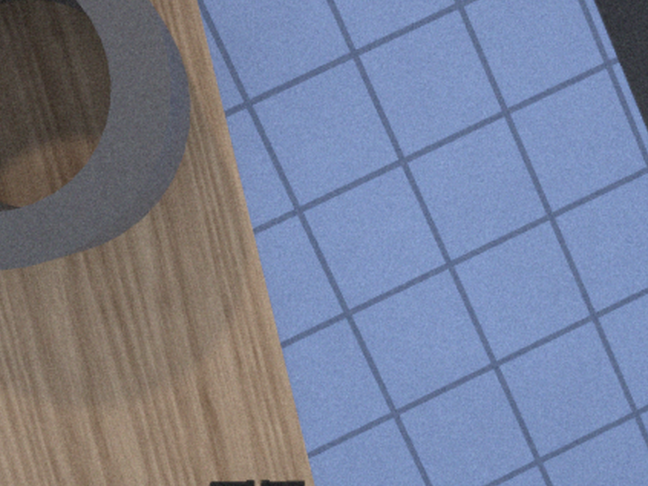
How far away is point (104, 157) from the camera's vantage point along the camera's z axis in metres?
0.214

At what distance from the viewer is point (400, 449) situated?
0.278 meters

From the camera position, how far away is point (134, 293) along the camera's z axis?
0.869 feet

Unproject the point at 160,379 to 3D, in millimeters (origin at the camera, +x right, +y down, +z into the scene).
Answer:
(-63, 52, 268)

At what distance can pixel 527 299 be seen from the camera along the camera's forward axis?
0.277 metres

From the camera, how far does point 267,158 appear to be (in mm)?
267

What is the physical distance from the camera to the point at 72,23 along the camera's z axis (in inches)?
10.11

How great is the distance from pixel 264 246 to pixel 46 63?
0.340 feet

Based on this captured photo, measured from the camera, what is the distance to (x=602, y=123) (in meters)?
0.274

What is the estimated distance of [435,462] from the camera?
0.279m

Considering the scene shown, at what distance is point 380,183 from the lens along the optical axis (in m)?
0.270

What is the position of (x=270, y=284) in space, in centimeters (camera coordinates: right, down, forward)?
(-2.1, 1.6, 27.0)

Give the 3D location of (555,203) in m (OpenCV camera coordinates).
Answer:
(0.092, -0.016, 0.275)
